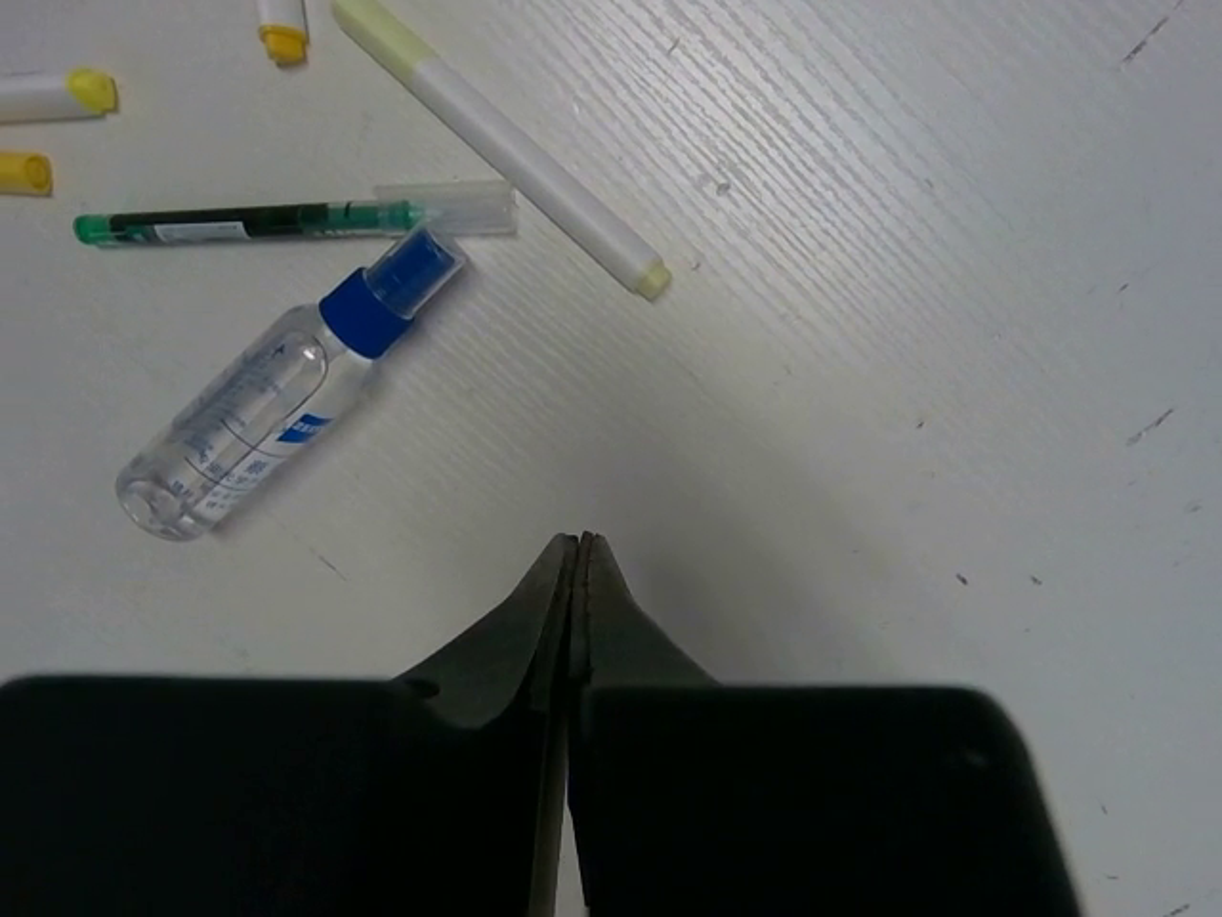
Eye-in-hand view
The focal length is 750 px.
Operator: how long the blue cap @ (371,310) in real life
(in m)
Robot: 0.04 m
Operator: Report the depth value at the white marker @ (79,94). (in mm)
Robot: 223 mm
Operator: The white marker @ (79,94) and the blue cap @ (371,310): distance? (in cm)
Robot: 12 cm
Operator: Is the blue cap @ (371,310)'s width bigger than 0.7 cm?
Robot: yes
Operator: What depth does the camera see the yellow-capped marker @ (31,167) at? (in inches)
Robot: 9 in
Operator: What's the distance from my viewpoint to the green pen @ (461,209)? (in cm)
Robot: 22 cm
